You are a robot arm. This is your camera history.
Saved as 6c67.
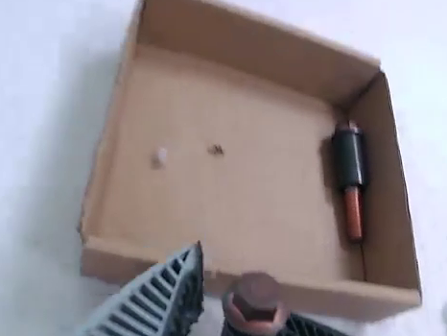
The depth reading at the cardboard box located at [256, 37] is 245 millimeters.
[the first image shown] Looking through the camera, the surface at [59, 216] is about 191 millimeters away.
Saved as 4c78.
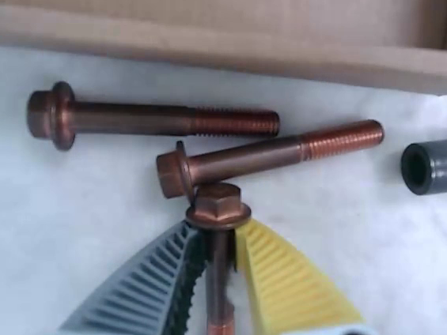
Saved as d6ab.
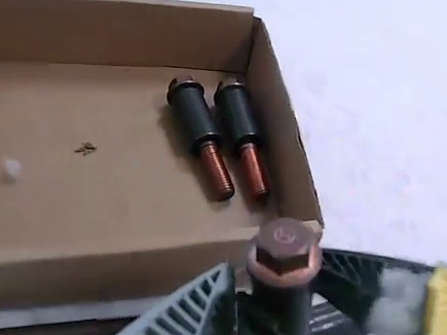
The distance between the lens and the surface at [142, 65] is 283 millimeters.
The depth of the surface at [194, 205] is 234 millimeters.
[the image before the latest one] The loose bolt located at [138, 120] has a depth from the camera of 122 millimeters.
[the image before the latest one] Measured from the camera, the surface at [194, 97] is 129 millimeters away.
